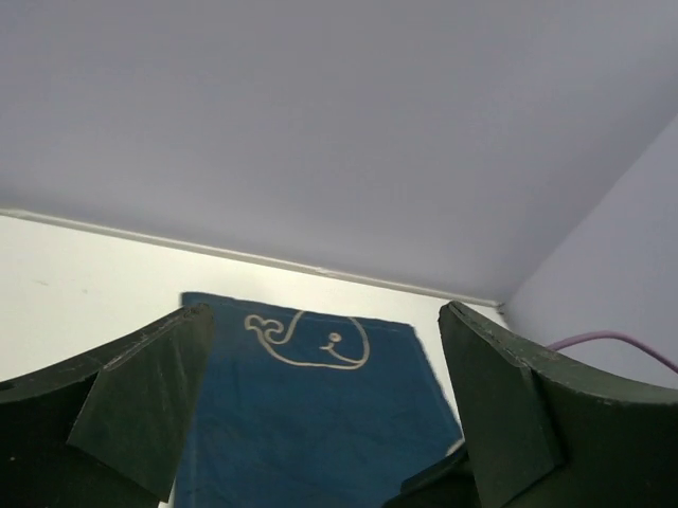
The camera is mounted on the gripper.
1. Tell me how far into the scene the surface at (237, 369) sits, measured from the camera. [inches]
It's about 23.6in away.
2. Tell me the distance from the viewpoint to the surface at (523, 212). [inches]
I'd say 36.3in.
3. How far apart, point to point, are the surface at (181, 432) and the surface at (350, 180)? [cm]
My estimate is 68.2cm.
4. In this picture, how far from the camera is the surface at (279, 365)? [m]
It's about 0.639m away.
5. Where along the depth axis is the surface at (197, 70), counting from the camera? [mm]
About 591mm from the camera.
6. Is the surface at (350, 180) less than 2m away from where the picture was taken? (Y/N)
Y
